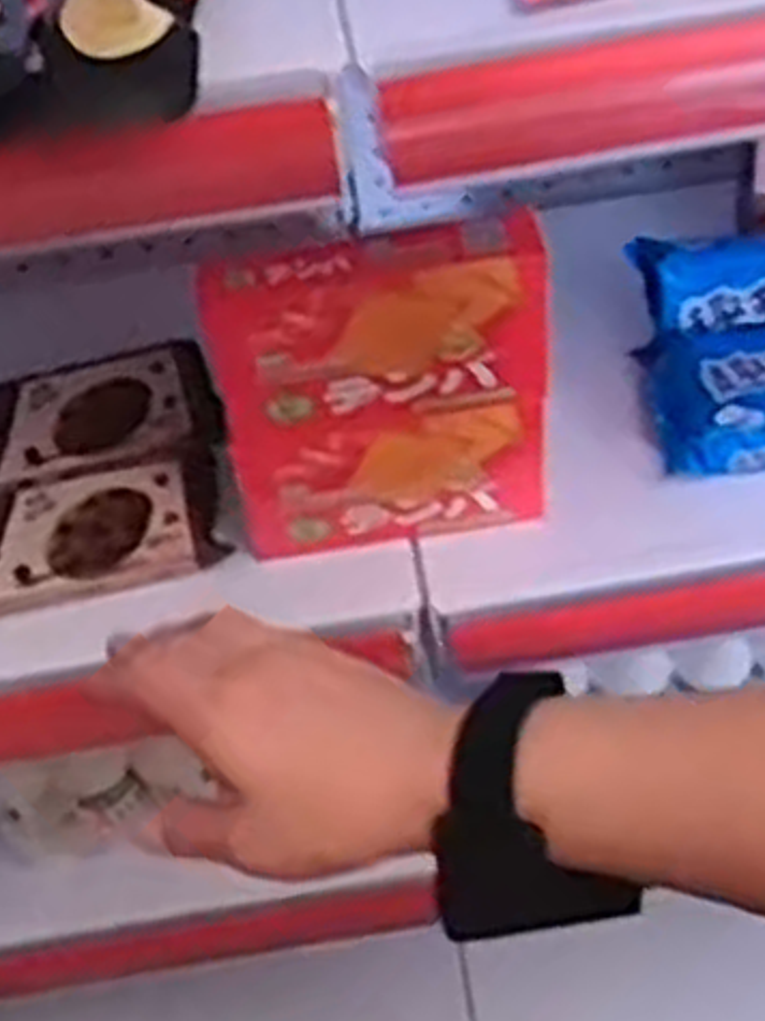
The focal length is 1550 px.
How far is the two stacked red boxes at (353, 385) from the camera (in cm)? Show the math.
Opposite edges: (212, 385), (551, 331)
Real size: about 15.5 cm
Size in the image = sqrt((551 - 212)^2 + (385 - 331)^2) = 343 px
Distance from the camera = focal length * real size / size in the image = 1550 * 15.5 / 343 = 70.0 cm
